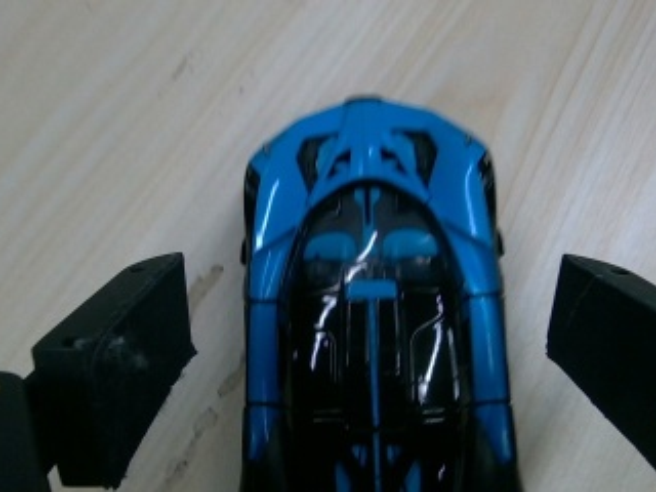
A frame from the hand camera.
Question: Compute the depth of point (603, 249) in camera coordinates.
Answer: 130 millimeters

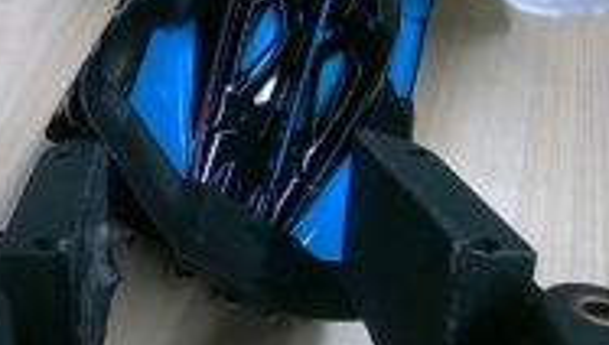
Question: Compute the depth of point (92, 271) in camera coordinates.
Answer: 79 millimeters

